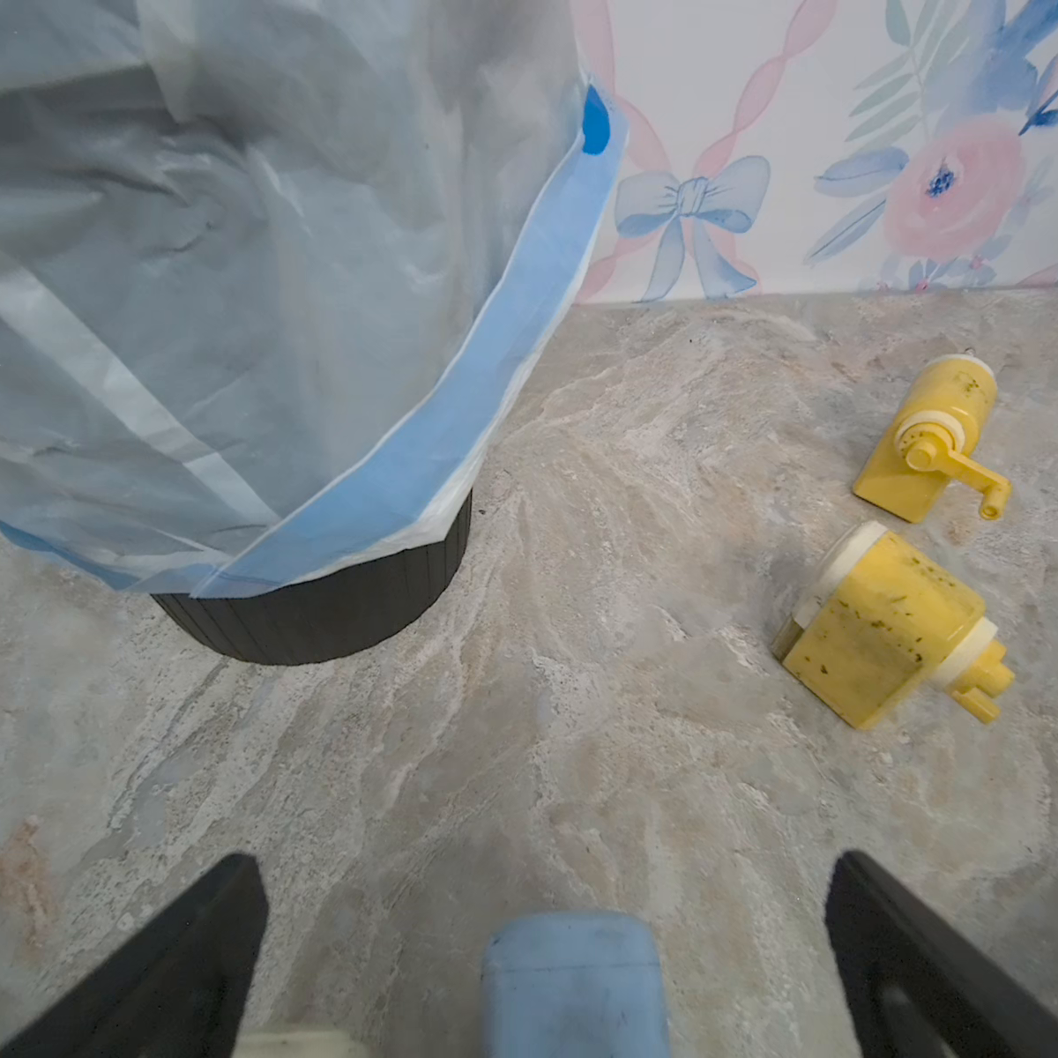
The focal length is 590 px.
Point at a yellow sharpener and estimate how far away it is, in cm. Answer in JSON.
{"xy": [886, 629], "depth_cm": 26.6}
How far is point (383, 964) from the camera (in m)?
0.24
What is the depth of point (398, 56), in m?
0.12
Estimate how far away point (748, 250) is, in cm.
58.3
